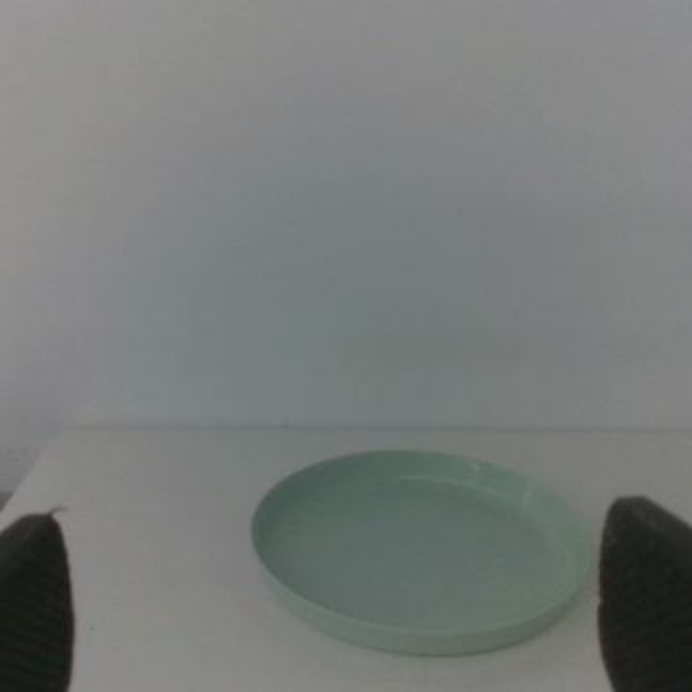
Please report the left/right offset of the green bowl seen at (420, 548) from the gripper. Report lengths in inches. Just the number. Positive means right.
2.4
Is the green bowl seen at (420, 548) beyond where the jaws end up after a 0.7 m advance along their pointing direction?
No.
